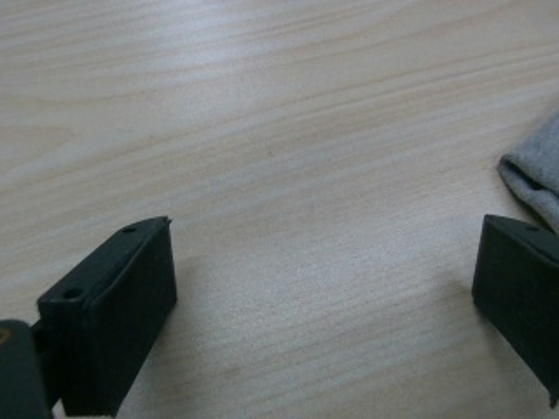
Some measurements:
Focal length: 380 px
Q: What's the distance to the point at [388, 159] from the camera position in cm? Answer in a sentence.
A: The point at [388, 159] has a depth from the camera of 12.3 centimeters.
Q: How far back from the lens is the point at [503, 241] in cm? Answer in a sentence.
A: Seen from the camera, the point at [503, 241] lies at a depth of 7.7 centimeters.
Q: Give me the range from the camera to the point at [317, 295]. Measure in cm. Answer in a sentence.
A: The distance from the camera to the point at [317, 295] is 10.3 centimeters.
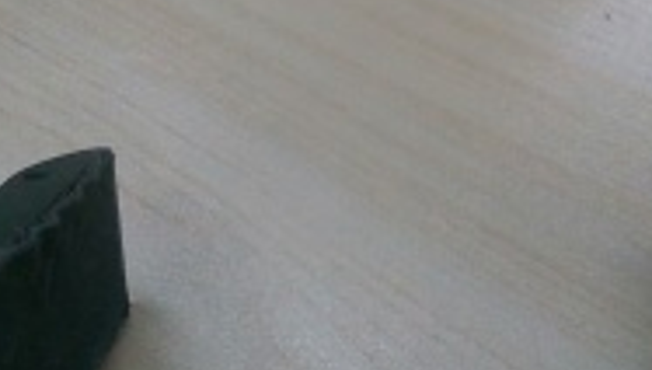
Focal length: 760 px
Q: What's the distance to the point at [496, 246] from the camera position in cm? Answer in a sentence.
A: The point at [496, 246] has a depth from the camera of 10.8 centimeters.
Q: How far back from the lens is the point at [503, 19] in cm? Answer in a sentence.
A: Seen from the camera, the point at [503, 19] lies at a depth of 13.6 centimeters.
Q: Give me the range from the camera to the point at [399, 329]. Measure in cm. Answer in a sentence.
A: The distance from the camera to the point at [399, 329] is 10.1 centimeters.
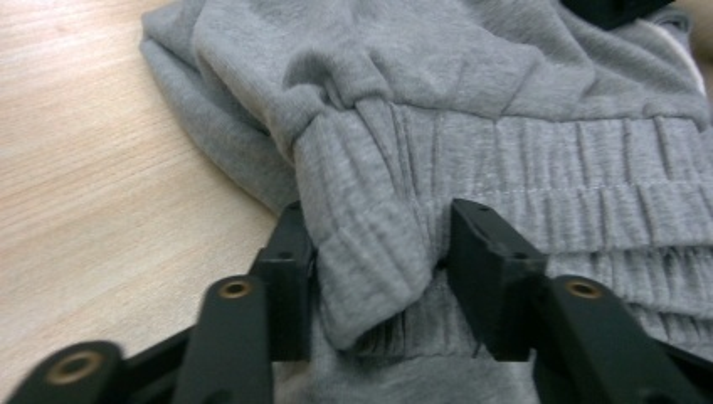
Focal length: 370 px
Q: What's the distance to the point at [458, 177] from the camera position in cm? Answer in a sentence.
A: The point at [458, 177] has a depth from the camera of 9.8 centimeters.
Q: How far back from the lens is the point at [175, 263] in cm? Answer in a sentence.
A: Seen from the camera, the point at [175, 263] lies at a depth of 10.7 centimeters.
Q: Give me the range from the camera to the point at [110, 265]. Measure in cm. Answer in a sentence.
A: The distance from the camera to the point at [110, 265] is 10.3 centimeters.
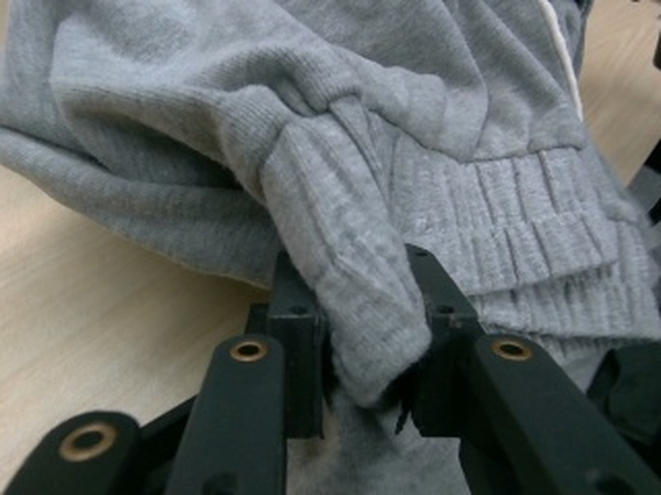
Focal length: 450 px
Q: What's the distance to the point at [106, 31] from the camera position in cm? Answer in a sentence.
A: The point at [106, 31] has a depth from the camera of 9.6 centimeters.
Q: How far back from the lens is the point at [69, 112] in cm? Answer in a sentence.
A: Seen from the camera, the point at [69, 112] lies at a depth of 9.1 centimeters.
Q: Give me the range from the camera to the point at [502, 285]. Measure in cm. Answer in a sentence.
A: The distance from the camera to the point at [502, 285] is 12.2 centimeters.
